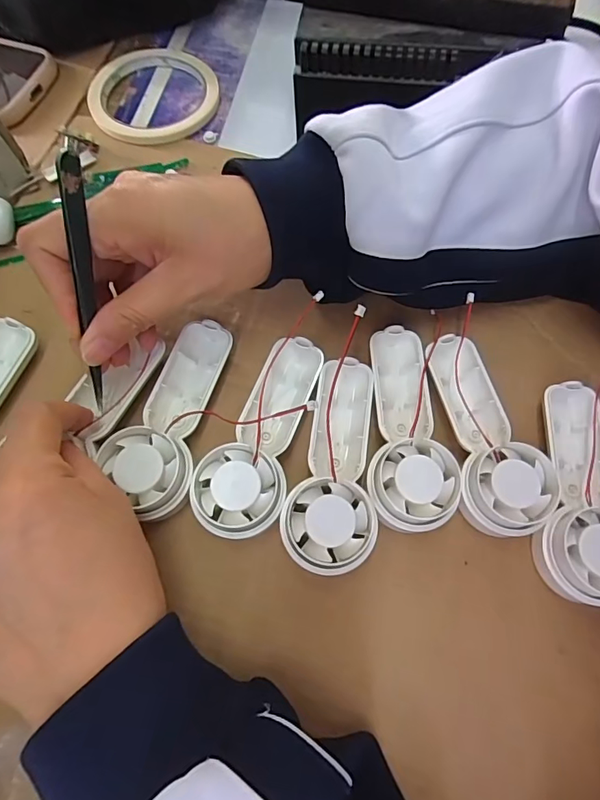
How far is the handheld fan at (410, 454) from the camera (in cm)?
25.1
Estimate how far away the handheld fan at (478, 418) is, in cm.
25.3
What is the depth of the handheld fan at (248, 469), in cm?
24.7
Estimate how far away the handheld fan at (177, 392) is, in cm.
24.8
